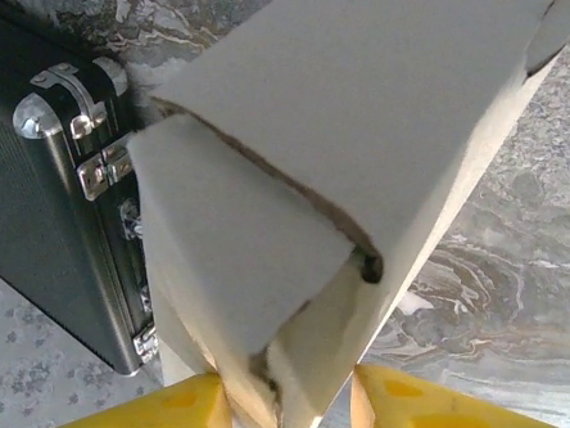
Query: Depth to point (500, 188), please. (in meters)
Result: 0.182 m.
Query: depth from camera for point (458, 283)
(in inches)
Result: 8.9 in.
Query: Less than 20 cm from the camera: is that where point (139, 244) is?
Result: No.
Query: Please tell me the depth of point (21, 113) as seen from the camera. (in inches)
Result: 9.1 in.
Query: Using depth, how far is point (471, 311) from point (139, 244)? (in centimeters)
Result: 22.0 cm.
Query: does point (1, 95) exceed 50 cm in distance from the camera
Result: No.
